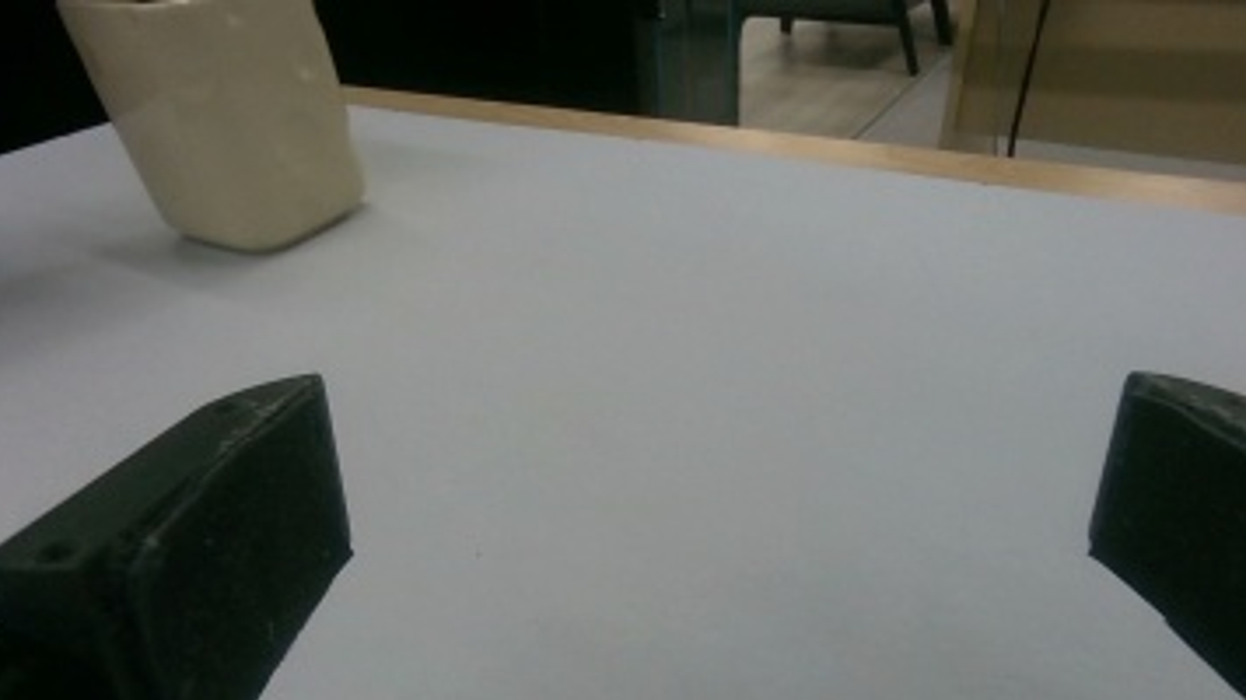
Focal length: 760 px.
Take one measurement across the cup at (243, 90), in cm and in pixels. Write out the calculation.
Physical size ≈ 10.1 cm
Endpoints: (125, 146), (328, 51)
Apparent size = √((328 − 125)² + (146 − 51)²) = 224 px
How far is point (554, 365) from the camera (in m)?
0.277
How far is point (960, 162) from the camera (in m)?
0.462
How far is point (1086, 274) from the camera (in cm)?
30.4
